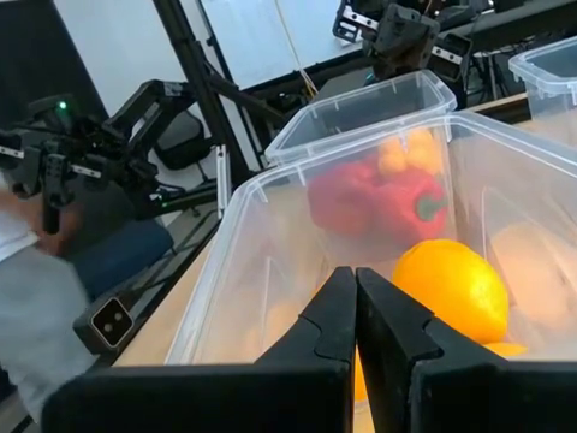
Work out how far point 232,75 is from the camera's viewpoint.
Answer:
About 358.0cm
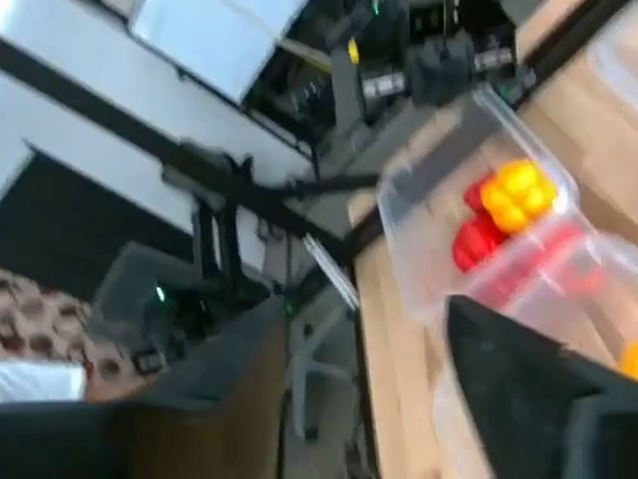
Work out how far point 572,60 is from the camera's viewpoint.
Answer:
About 61.4cm
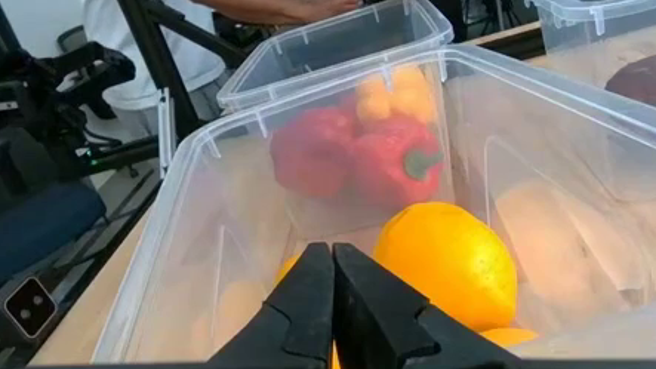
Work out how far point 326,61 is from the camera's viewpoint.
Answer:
About 61.0cm
